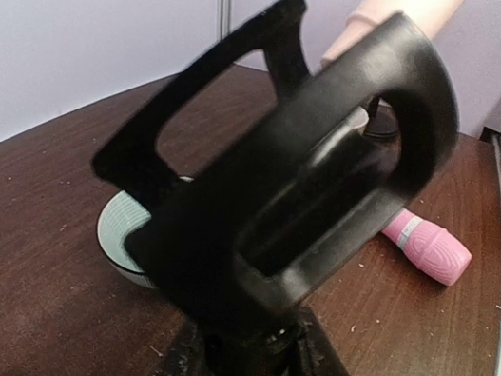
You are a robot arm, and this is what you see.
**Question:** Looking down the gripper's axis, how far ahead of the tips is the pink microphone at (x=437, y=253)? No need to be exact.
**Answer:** Still 0.12 m.

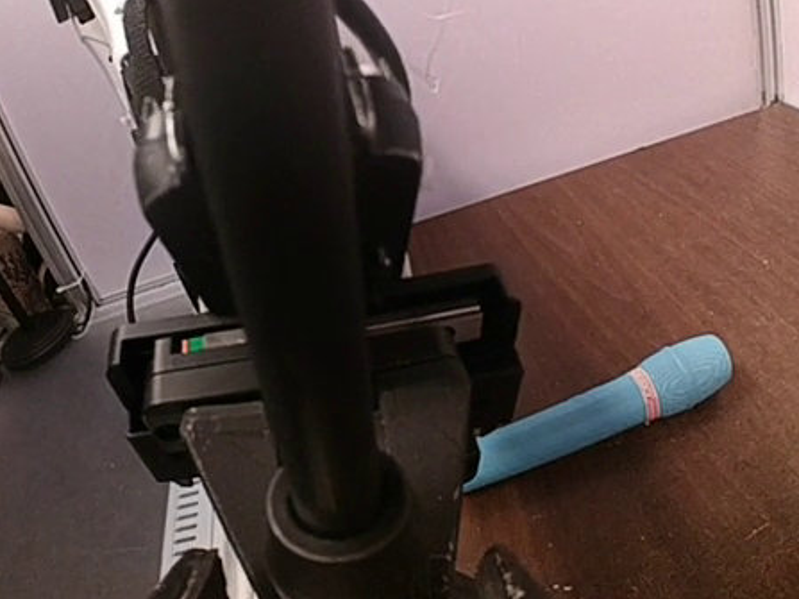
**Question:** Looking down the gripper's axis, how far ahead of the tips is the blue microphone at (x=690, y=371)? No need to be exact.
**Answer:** Still 0.22 m.

